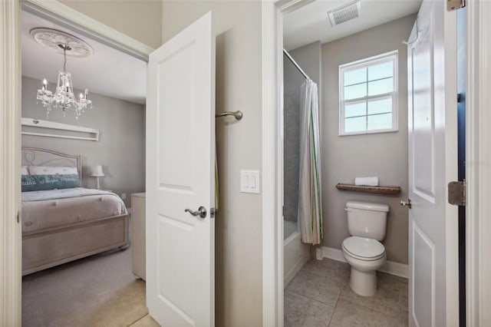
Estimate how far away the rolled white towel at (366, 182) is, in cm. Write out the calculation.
Endpoints: (354, 181), (378, 181)
Actual size: about 26.9 cm
Size in the image = 378 - 354 = 24 px
Focal length: about 210 px
Distance = focal length * actual size / size in the image = 210 * 26.9 / 24 = 235.4 cm
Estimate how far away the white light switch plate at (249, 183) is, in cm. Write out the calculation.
Endpoints: (249, 169), (249, 193)
Actual size: about 13.4 cm
Size in the image = 193 - 169 = 24 px
Distance = focal length * actual size / size in the image = 210 * 13.4 / 24 = 117.2 cm
